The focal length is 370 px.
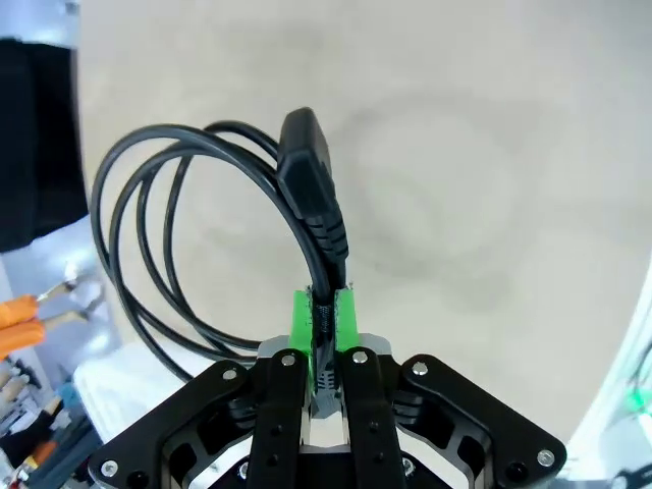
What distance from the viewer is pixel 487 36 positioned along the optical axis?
8.49 inches

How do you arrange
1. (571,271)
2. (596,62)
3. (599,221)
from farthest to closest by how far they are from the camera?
(571,271)
(599,221)
(596,62)

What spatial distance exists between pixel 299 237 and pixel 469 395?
80 mm

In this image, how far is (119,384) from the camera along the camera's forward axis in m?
0.325

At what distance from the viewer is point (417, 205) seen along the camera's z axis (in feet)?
0.914

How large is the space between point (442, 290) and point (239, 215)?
0.190 metres

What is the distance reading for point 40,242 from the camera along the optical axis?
1911 millimetres

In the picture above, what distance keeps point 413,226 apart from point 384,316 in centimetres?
8.7

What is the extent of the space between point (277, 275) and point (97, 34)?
334 millimetres

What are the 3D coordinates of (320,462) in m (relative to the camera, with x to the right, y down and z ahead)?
(-0.001, 0.049, 0.076)

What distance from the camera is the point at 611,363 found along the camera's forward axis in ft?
0.888

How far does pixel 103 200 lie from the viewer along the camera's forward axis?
14.73 inches

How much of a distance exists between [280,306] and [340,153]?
0.157 meters

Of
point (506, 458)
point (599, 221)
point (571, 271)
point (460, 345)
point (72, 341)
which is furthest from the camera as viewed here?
point (72, 341)

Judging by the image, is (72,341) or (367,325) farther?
(72,341)

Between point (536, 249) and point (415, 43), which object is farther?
point (536, 249)

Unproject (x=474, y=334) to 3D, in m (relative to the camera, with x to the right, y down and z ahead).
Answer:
(0.131, 0.075, 0.304)

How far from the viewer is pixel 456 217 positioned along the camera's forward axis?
0.273m

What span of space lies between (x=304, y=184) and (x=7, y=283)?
11.506 feet

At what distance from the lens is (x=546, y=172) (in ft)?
0.784

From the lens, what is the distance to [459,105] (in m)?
0.241

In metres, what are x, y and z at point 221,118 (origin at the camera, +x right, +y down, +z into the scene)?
(-0.090, -0.114, 0.297)

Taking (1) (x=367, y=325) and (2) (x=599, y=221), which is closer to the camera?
(2) (x=599, y=221)
